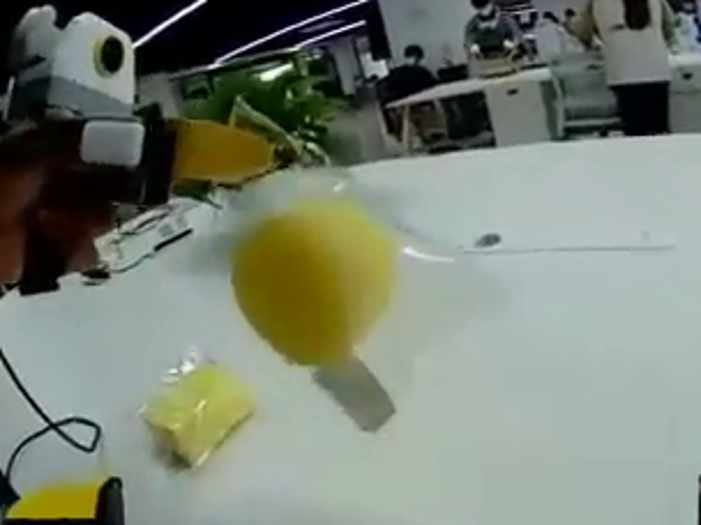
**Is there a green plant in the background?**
Yes, there is a leafy green plant behind the table.

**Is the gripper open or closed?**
The gripper looks open, with its yellow-tipped fingers far apart at the upper left and lower left of the view.

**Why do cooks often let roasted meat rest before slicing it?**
Resting helps the meat hold on to its juices when it is cut.

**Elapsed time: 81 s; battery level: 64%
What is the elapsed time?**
The elapsed time is 81 s.

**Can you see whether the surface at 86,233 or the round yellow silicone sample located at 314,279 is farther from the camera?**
surface at 86,233

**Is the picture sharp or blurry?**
The picture is rather blurry and low in detail, with visible motion blur.

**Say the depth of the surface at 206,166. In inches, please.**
8.8

